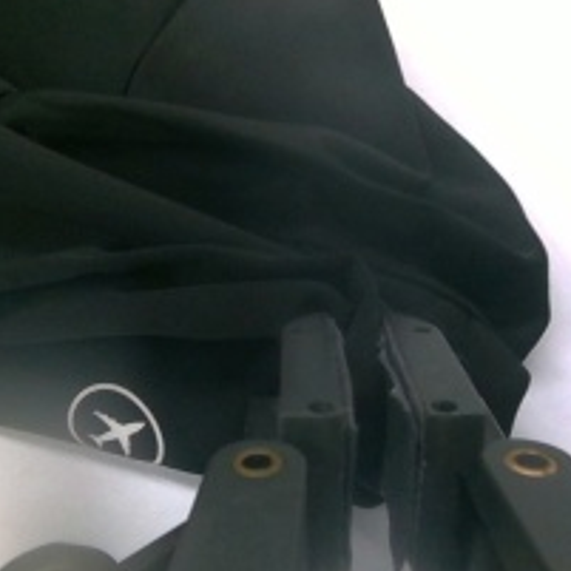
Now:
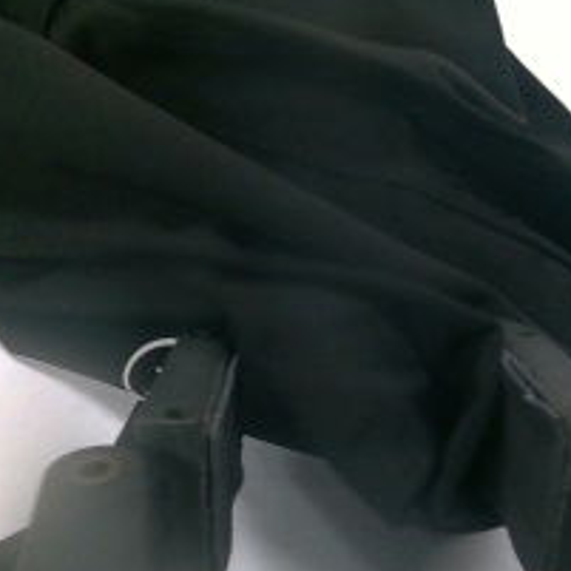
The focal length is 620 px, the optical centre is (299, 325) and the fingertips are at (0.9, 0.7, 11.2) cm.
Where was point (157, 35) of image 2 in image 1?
[81, 127]
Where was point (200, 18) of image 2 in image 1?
[116, 113]
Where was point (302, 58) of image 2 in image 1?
[211, 135]
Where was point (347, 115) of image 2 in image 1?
[258, 183]
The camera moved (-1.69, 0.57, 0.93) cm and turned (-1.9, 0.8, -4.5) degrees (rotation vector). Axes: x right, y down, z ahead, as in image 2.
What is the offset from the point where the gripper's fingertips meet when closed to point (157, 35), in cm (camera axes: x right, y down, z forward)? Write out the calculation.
Same point in image 1: (81, 127)
Lens distortion: small
Without the rotation = (81, 127) rotated by (1.9, -0.8, 4.5) degrees = (86, 86)
Disparity in x = 86 - 157 = -71 px
Pixels from centre = 86 - 299 = -213 px
Depth = (focal length × move right - pixels from centre × move ahead) / disparity = (620 × (-1.69) - (-213) × 0.93) / (-71) = (-1047.8 - (-198.09)) / (-71) = -849.71 / (-71) = 12.0 cm
Right of the camera = (x - centre x) × depth / focal length = (157 - 299) × 12.0 / 620 = -2.7 cm
Down from the camera = (y - centre y) × depth / focal length = (35 - 325) × 12.0 / 620 = -5.6 cm
Offset = (right, down, depth) - fingertips = (-2.7, -5.6, 12.0) - (0.9, 0.7, 11.2) = (-3.6, -6.3, 0.8) cm
Between the fingers? no
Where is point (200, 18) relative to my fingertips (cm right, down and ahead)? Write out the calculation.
Same point in image 1: (116, 113)
Lens distortion: small
Without the rotation = (116, 113) rotated by (1.9, -0.8, 4.5) degrees = (123, 75)
Disparity in x = 123 - 200 = -77 px
Pixels from centre = 123 - 299 = -176 px
Depth = (focal length × move right - pixels from centre × move ahead) / disparity = (620 × (-1.69) - (-176) × 0.93) / (-77) = (-1047.8 - (-163.68)) / (-77) = -884.12 / (-77) = 11.5 cm
Right of the camera = (x - centre x) × depth / focal length = (200 - 299) × 11.5 / 620 = -1.8 cm
Down from the camera = (y - centre y) × depth / focal length = (18 - 325) × 11.5 / 620 = -5.7 cm
Offset = (right, down, depth) - fingertips = (-1.8, -5.7, 11.5) - (0.9, 0.7, 11.2) = (-2.7, -6.4, 0.3) cm
Between the fingers? no
